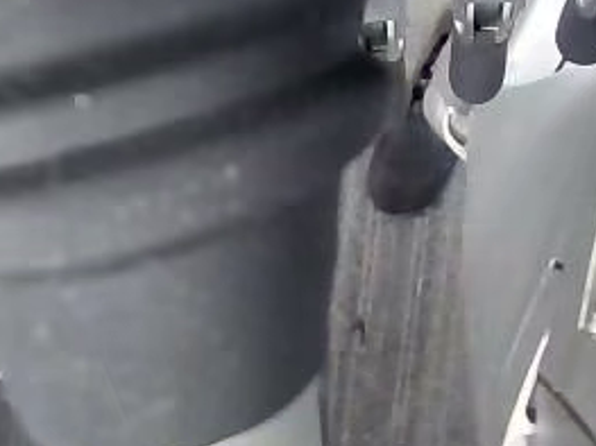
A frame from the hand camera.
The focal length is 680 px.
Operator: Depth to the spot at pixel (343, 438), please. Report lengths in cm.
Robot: 67.7 cm.
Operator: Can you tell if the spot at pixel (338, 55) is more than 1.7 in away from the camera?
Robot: Yes.
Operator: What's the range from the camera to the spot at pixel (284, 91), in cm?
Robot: 5.8 cm.
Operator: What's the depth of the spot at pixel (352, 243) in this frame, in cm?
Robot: 62.7 cm.
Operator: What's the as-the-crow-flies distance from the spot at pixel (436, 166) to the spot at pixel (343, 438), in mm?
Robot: 285 mm.
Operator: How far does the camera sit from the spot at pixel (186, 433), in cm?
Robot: 6.5 cm.
